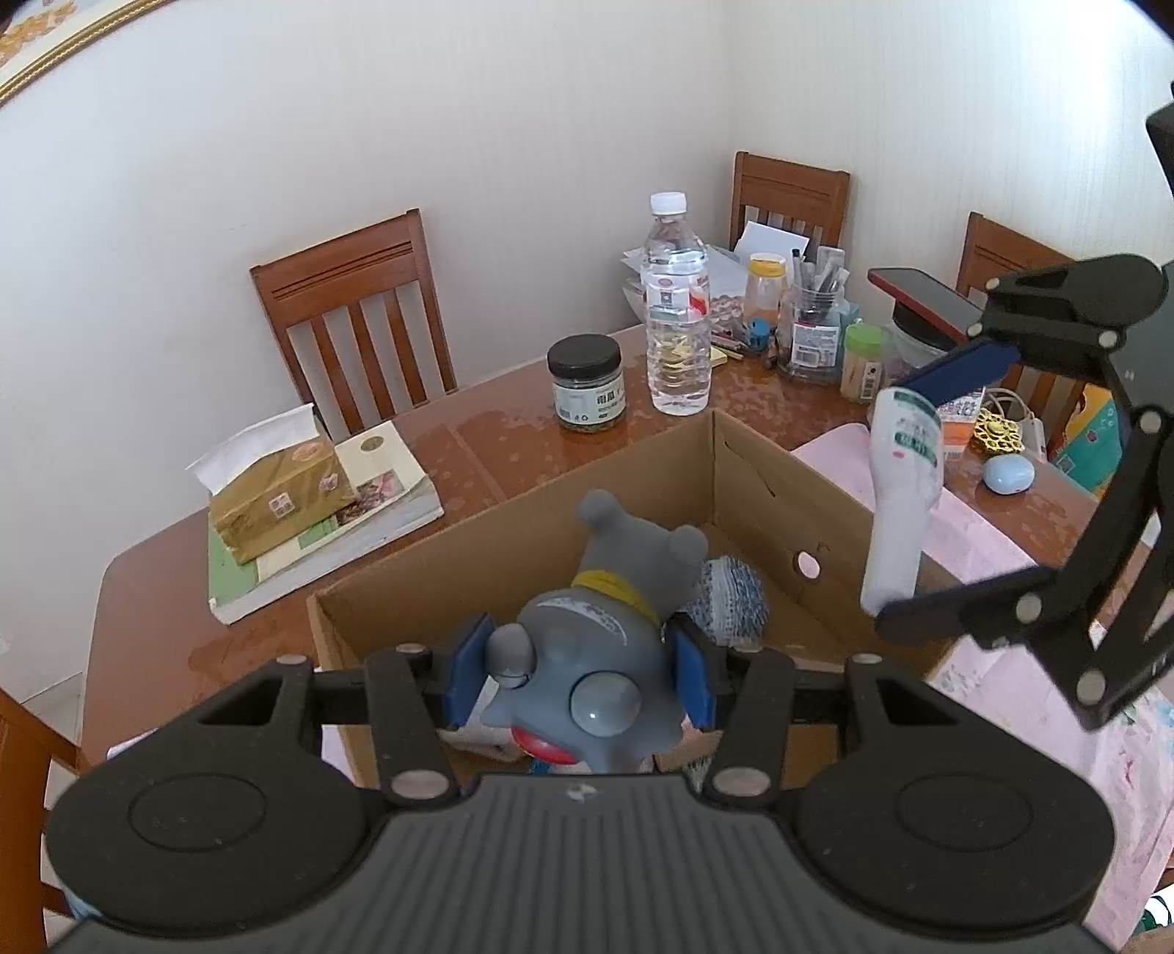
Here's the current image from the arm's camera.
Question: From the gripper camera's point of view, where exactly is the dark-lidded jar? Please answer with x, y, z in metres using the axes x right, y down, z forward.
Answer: [0.004, -0.121, 0.497]

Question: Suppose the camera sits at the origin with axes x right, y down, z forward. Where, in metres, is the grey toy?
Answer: [0.000, 0.042, 0.125]

